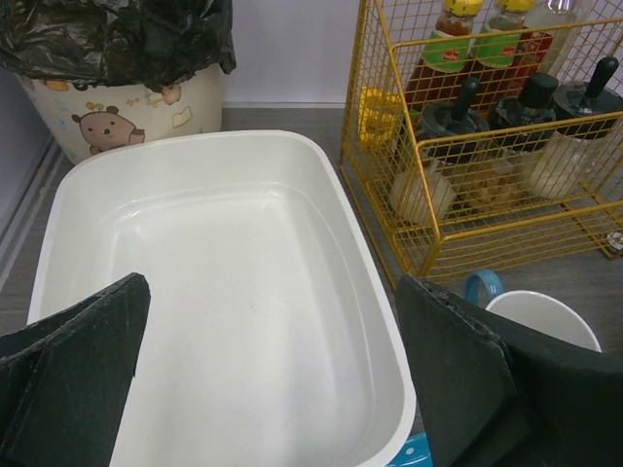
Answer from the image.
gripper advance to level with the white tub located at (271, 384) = 5.5 cm
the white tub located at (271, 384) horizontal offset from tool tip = left: 1.1 cm
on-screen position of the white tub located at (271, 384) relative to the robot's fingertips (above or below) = below
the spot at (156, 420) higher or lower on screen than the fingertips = lower
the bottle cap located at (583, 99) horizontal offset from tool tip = right: 28.3 cm
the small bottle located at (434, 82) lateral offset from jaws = right: 14.8 cm
